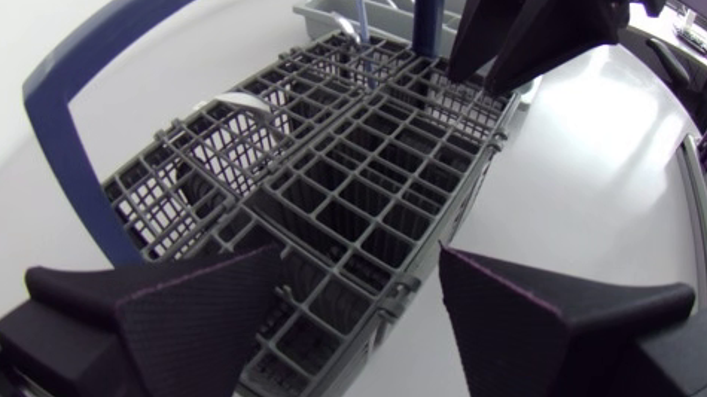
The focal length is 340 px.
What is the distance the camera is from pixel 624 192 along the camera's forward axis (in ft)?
0.952

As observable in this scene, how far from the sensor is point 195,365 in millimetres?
60

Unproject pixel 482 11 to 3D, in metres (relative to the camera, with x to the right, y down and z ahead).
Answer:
(0.081, -0.118, 0.178)

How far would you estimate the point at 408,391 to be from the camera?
7.56 inches

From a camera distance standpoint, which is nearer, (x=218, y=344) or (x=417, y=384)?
(x=218, y=344)

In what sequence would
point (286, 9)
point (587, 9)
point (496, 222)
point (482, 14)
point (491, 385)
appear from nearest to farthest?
point (491, 385) → point (587, 9) → point (482, 14) → point (496, 222) → point (286, 9)

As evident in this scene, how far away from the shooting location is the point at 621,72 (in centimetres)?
47.2

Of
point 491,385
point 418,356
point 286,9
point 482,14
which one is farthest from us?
point 286,9

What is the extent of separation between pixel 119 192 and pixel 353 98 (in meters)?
0.135

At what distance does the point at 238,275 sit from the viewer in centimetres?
8.2

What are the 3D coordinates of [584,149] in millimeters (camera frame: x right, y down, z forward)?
(275, -53, 333)

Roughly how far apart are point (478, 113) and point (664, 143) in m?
0.434

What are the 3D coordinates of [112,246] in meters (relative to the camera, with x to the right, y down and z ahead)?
(-0.070, 0.015, 0.079)

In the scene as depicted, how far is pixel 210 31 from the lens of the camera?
51.6cm

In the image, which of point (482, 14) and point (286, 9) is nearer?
point (482, 14)

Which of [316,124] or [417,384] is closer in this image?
[316,124]

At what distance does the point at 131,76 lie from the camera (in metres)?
0.431

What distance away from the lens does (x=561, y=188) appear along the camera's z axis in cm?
29.6

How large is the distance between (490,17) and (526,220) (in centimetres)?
17.9

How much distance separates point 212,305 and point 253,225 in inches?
2.52

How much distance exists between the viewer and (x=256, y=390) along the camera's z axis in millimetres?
90

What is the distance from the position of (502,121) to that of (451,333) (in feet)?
0.479

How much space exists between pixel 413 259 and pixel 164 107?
392 mm
